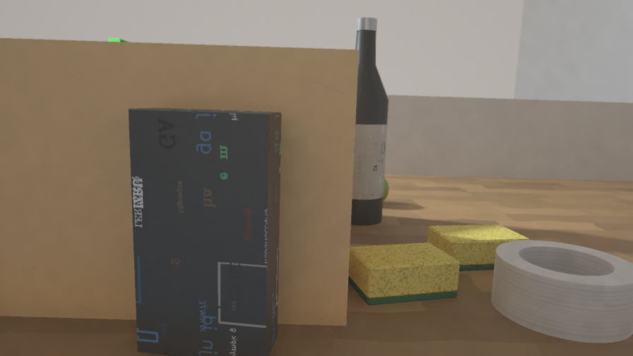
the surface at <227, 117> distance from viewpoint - 289 millimetres.
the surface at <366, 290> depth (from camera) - 413 millimetres.
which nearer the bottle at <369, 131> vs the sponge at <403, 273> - The sponge.
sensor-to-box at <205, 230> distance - 303 millimetres.
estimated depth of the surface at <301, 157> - 350 millimetres.
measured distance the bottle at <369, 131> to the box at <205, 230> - 394 millimetres.
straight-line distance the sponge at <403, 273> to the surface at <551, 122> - 927 millimetres.
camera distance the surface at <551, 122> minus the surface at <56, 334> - 804 millimetres.
